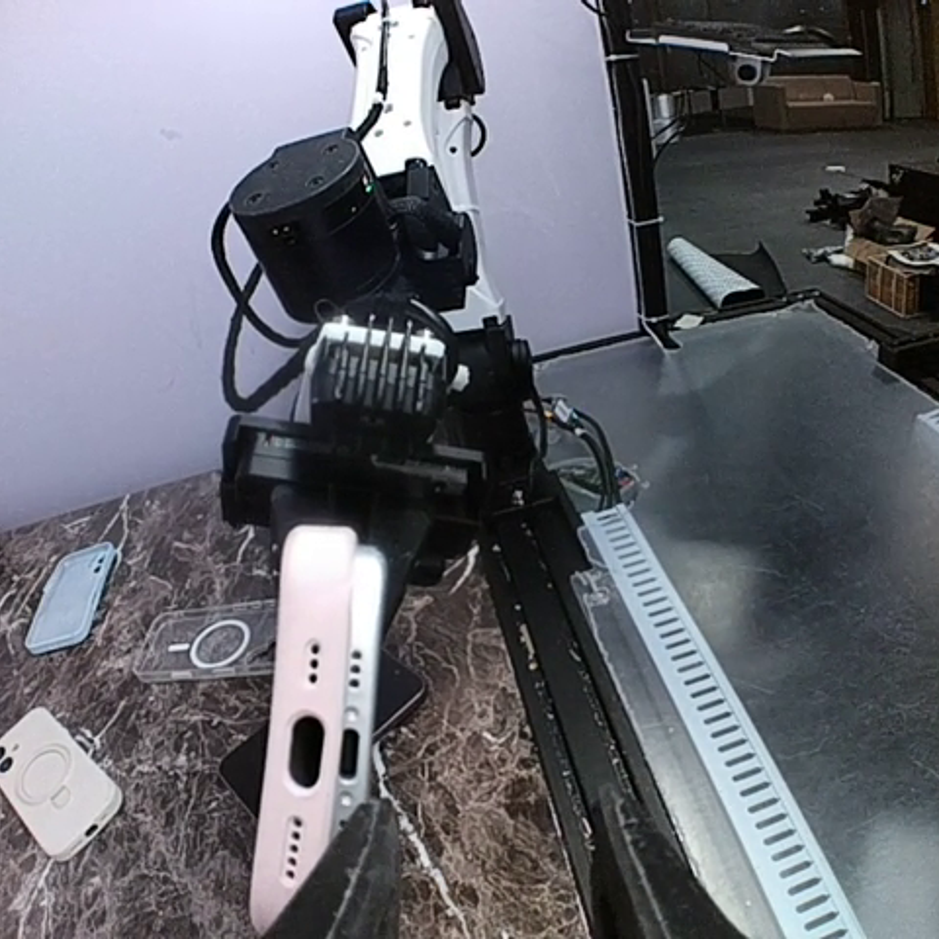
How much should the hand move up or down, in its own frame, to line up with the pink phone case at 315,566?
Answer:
It's 3.0 centimeters up in the gripper's frame.
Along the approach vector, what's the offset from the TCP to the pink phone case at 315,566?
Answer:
Around 2.8 centimeters forward.
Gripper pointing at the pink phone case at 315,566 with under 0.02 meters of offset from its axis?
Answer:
No.
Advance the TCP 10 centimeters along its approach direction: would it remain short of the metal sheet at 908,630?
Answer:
Yes.
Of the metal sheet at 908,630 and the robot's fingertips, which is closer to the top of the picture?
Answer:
The metal sheet at 908,630 is closer to the top edge than the robot's fingertips.
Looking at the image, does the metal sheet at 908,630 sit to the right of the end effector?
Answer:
Yes.
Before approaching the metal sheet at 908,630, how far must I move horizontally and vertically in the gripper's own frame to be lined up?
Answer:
Move the gripper 28.5 centimeters right and 16.6 centimeters down.
